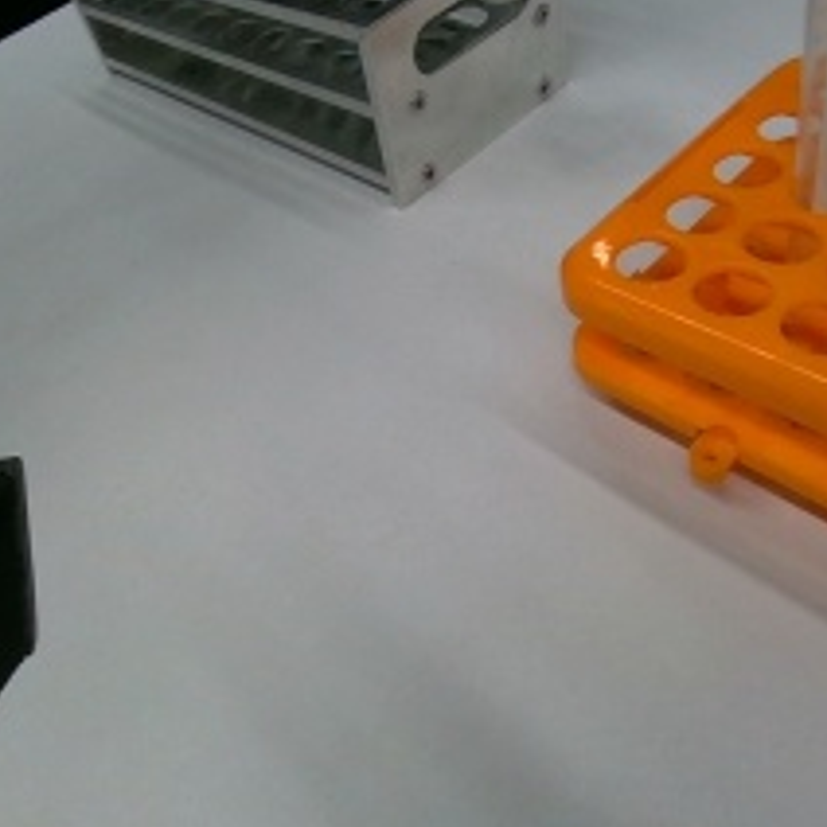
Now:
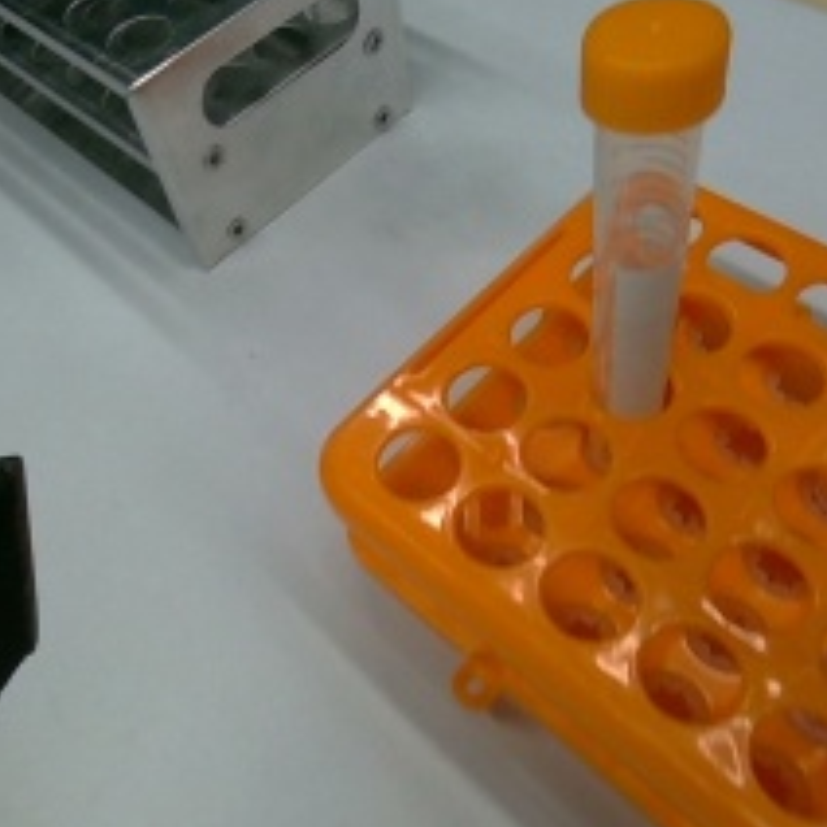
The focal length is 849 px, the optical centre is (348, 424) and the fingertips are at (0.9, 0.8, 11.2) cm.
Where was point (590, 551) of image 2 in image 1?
[817, 302]
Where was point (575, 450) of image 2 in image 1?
[787, 240]
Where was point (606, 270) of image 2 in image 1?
[817, 54]
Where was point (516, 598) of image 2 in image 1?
[762, 334]
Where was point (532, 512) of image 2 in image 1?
[759, 282]
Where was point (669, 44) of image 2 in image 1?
out of view
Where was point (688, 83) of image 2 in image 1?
out of view
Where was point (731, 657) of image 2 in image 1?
out of view
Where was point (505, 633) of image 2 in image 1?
[755, 365]
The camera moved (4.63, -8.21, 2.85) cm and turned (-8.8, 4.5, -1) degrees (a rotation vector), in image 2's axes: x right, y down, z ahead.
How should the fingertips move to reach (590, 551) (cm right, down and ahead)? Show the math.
Same point in image 1: (817, 302)
Lens distortion: small
Corrected for the turn = (817, 302) rotated by (8.8, -4.5, 1) degrees = (750, 180)
Shift in y = 180 - 551 = -371 px
Pixels from centre = 180 - 424 = -244 px
Depth = (focal length * move down - pixels from centre * move ahead) / shift = (849 * (-8.21) - (-244) * 2.85) / (-371) = (-6970.29 - (-695.4)) / (-371) = -6274.89 / (-371) = 16.9 cm
Right of the camera = (x - centre x) * depth / focal length = (590 - 348) * 16.9 / 849 = 4.8 cm
Down from the camera = (y - centre y) * depth / focal length = (551 - 424) * 16.9 / 849 = 2.5 cm
Offset = (right, down, depth) - fingertips = (4.8, 2.5, 16.9) - (0.9, 0.8, 11.2) = (3.9, 1.7, 5.7) cm
Between the fingers? no
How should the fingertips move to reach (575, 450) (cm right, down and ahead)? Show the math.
Same point in image 1: (787, 240)
Lens distortion: small
Corrected for the turn = (787, 240) rotated by (8.8, -4.5, 1) degrees = (727, 115)
Shift in y = 115 - 450 = -335 px
Pixels from centre = 115 - 424 = -309 px
Depth = (focal length * move down - pixels from centre * move ahead) / shift = (849 * (-8.21) - (-309) * 2.85) / (-335) = (-6970.29 - (-880.65)) / (-335) = -6089.64 / (-335) = 18.2 cm
Right of the camera = (x - centre x) * depth / focal length = (575 - 348) * 18.2 / 849 = 4.9 cm
Down from the camera = (y - centre y) * depth / focal length = (450 - 424) * 18.2 / 849 = 0.6 cm
Offset = (right, down, depth) - fingertips = (4.9, 0.6, 18.2) - (0.9, 0.8, 11.2) = (4.0, -0.2, 7.0) cm
Between the fingers? no
